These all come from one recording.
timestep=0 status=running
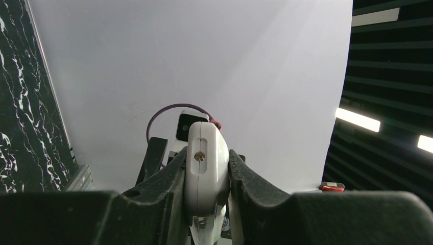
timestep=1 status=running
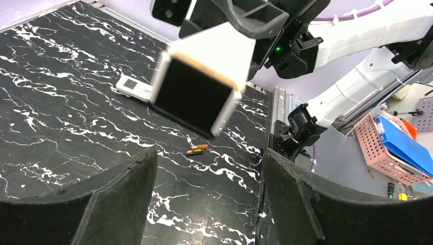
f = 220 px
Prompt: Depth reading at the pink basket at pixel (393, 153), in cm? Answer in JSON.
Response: {"result_cm": 71.6}

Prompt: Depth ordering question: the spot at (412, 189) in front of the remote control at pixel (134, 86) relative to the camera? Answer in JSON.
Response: {"result": false}

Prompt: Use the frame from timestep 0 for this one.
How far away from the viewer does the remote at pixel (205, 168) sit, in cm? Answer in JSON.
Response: {"result_cm": 10.0}

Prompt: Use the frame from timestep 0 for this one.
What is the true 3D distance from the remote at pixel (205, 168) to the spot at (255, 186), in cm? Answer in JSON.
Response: {"result_cm": 2.7}

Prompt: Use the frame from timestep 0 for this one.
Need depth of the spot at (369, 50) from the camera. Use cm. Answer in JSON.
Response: {"result_cm": 209.8}

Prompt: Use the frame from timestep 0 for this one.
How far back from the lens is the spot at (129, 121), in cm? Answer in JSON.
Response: {"result_cm": 73.3}

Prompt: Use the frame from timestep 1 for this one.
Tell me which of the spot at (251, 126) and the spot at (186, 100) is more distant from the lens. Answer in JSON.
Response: {"result": "spot at (251, 126)"}

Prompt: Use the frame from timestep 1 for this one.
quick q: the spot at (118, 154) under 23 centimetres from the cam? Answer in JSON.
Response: {"result": false}

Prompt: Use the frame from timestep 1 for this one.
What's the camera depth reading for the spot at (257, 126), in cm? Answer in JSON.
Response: {"result_cm": 66.1}

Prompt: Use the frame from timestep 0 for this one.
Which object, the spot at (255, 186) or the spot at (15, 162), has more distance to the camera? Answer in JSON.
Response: {"result": "spot at (15, 162)"}

